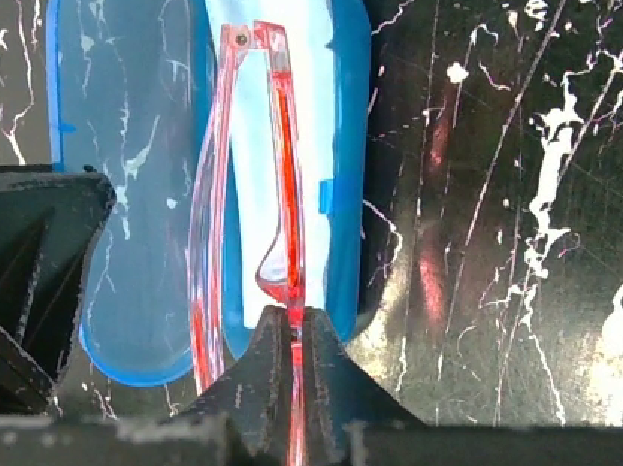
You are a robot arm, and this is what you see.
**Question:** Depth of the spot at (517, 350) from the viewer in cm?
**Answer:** 20.8 centimeters.

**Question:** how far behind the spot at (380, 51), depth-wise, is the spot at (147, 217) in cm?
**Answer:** 6.4 centimeters.

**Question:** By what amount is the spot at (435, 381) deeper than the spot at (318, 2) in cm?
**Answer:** 4.2 centimeters.

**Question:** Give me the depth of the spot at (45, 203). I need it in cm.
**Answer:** 16.6 centimeters.

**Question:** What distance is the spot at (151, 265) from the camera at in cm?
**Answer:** 27.3 centimeters.

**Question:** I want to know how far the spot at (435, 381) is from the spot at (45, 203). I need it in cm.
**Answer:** 15.3 centimeters.

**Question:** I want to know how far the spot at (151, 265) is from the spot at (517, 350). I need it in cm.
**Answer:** 16.4 centimeters.

